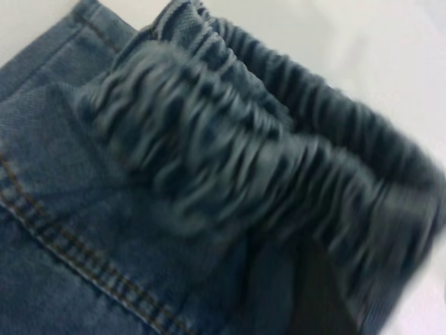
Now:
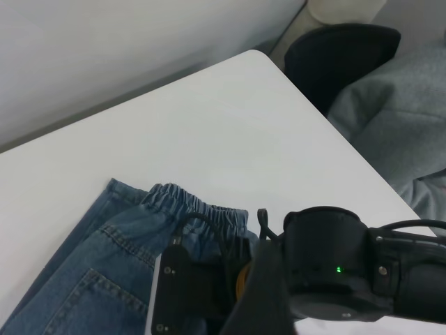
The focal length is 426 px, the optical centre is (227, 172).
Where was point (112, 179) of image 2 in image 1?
out of view
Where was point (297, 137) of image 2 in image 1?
out of view
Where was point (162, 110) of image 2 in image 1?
out of view
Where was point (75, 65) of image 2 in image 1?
out of view
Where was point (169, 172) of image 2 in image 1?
out of view
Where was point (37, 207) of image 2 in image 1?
out of view
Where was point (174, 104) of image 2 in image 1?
out of view
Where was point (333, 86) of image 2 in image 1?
out of view
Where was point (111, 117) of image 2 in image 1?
out of view
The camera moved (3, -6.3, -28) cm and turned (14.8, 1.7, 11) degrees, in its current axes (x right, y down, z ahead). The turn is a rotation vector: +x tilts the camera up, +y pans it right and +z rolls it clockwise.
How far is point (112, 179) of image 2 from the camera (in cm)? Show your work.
Match in image 1: out of view, so can't triangulate
Depth by eye ≈ 52.0 cm
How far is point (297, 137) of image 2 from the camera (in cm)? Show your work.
Match in image 1: out of view, so can't triangulate
Depth by eye ≈ 70.2 cm
